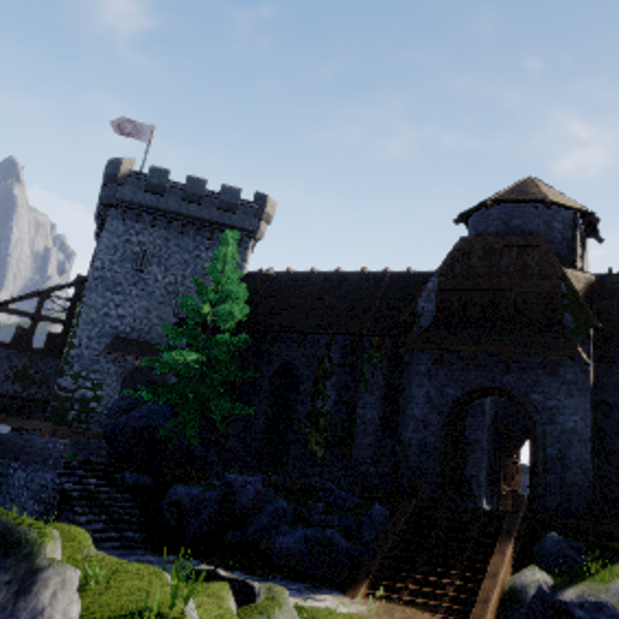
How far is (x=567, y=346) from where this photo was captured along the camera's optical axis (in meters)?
22.5

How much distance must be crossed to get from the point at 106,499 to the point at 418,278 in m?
14.6

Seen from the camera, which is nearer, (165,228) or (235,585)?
(235,585)

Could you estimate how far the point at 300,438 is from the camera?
3007 centimetres

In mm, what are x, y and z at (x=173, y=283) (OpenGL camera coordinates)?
(-8786, 2154, -49221)

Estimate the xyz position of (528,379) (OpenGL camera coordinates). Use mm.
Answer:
(7351, -2215, -23459)

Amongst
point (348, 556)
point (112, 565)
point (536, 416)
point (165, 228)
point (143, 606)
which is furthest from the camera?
point (165, 228)

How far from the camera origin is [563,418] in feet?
74.3

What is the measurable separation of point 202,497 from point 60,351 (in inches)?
1162

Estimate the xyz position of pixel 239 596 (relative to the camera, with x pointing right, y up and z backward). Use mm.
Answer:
(-1143, -5108, -14735)

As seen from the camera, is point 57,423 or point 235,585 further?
point 57,423

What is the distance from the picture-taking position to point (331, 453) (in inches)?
1154

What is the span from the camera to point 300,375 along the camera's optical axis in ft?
101

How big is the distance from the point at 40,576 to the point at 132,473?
54.0ft

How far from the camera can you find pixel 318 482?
28916 millimetres

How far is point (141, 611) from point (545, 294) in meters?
17.1

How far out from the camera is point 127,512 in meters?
23.6

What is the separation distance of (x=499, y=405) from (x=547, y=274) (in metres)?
12.1

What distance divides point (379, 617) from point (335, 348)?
14610mm

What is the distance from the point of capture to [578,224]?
28085 millimetres

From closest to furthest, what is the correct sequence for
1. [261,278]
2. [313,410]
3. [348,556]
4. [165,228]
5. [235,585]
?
[235,585]
[348,556]
[313,410]
[261,278]
[165,228]

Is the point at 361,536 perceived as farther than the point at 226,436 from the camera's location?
No

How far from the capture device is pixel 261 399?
3135 centimetres
